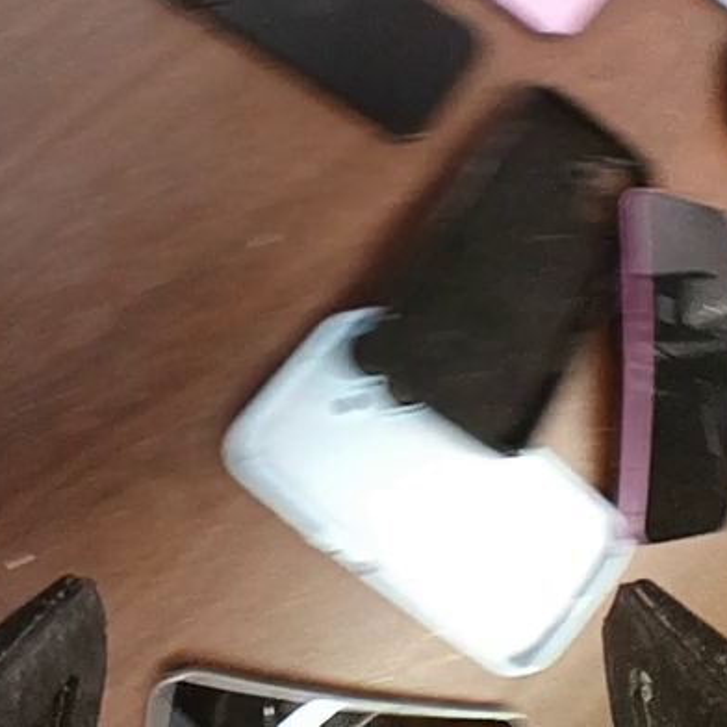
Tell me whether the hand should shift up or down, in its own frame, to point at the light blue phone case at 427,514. down
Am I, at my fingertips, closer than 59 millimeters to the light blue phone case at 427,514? no
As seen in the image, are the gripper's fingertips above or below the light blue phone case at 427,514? below
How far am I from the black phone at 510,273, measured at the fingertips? 176 millimeters
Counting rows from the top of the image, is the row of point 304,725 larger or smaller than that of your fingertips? larger
